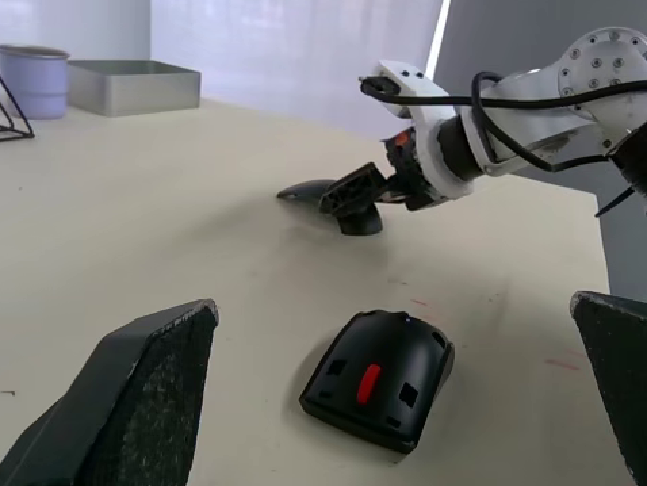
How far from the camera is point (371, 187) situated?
422 millimetres

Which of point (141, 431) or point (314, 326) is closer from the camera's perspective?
point (141, 431)

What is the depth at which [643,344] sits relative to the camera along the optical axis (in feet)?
0.253

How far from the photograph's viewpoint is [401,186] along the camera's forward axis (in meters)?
0.407

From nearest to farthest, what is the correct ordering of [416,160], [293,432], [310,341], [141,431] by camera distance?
[141,431], [293,432], [310,341], [416,160]

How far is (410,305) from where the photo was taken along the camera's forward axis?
0.349m

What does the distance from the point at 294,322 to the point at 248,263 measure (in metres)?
0.078

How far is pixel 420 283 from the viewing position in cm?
38.2

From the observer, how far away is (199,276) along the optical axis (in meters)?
0.343

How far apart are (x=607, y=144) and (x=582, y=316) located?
27.2 cm

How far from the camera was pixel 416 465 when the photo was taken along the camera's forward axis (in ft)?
0.721

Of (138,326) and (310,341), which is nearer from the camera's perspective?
(138,326)

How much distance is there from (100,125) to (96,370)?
0.658 metres

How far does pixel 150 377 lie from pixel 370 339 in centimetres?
19.1

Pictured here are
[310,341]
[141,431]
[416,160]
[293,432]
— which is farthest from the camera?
[416,160]

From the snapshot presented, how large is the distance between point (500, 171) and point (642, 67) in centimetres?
10.1

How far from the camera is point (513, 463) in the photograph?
22.7 cm

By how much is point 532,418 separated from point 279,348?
134 millimetres

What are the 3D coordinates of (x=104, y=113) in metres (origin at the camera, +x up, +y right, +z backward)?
(0.166, -0.280, -0.697)

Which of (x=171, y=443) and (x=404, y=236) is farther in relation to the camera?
(x=404, y=236)

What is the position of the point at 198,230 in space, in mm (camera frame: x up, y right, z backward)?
(9, -94, -408)

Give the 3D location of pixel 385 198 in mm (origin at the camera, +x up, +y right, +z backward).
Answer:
(35, 50, -427)

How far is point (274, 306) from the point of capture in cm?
32.2
